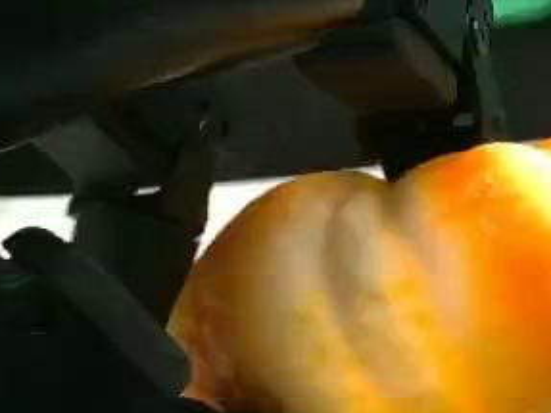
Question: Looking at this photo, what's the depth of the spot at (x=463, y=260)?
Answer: Around 107 millimeters.

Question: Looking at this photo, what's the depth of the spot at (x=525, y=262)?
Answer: Around 104 millimeters.

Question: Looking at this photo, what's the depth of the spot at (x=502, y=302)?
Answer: Around 105 millimeters.

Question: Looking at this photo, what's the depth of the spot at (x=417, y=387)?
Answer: Around 107 millimeters.

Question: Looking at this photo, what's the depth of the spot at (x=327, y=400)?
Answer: Around 110 millimeters.

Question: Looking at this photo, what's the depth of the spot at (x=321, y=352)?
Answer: Around 110 millimeters.

